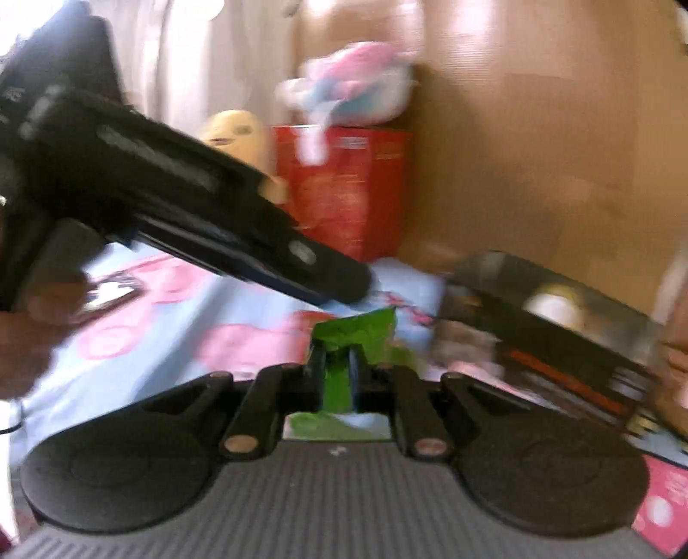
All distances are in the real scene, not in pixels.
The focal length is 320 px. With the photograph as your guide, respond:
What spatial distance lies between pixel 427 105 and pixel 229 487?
48.2cm

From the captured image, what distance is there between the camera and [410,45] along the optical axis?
38.5cm

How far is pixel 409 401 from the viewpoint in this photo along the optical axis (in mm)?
74

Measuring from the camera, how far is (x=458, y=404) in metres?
0.071

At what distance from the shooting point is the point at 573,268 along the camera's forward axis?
1.046ft

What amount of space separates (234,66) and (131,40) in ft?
4.064

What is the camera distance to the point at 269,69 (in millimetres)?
644

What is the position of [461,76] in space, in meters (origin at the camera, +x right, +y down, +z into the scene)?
(0.171, -0.270, 0.349)

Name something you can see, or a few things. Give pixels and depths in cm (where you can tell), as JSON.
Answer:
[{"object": "black box", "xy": [550, 339], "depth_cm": 17.2}, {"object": "green snack bag", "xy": [356, 336]}]

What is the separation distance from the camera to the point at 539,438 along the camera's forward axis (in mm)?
50

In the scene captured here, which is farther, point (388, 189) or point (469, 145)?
point (388, 189)

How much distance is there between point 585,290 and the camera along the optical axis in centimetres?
24.0

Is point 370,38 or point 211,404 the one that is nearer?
point 211,404

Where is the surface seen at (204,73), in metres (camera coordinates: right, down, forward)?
(-0.306, -0.475, 0.600)

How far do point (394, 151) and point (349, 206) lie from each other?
0.101 metres

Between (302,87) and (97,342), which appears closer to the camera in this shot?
(97,342)

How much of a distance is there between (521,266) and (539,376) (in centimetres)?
13.5

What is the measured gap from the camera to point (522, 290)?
0.253 meters
